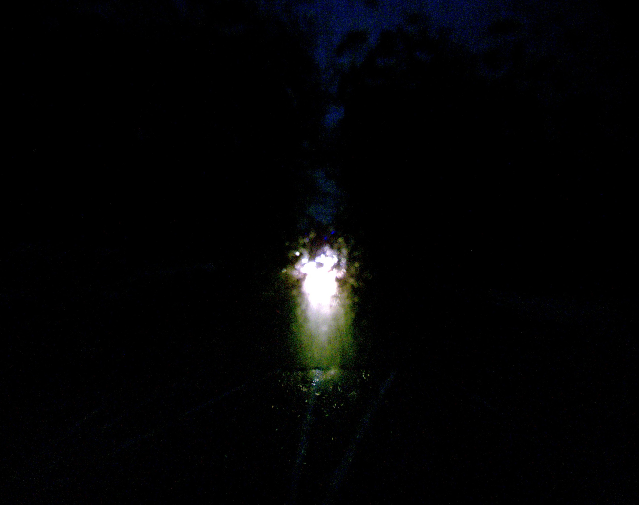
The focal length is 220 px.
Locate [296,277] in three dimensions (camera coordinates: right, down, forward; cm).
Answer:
(-175, 158, 1592)

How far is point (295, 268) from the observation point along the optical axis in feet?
83.7

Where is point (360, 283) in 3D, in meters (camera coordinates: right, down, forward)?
(2.25, 1.58, 12.62)

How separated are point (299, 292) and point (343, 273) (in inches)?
349

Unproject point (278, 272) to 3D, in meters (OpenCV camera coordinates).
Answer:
(-2.54, 1.03, 13.43)

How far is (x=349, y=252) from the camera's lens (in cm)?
7156

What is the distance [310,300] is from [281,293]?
2.32m

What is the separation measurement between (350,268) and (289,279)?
11.0 meters

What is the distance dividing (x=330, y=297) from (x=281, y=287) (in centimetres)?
320

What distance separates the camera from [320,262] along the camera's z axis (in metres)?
19.2

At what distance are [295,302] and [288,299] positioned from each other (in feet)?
1.94

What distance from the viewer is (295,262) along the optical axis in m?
27.3

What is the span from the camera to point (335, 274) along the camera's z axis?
1758cm

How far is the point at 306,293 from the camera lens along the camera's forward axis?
31.7 feet

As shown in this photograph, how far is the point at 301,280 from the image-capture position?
1501cm

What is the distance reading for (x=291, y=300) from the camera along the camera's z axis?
8409mm

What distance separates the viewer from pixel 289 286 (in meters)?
11.8
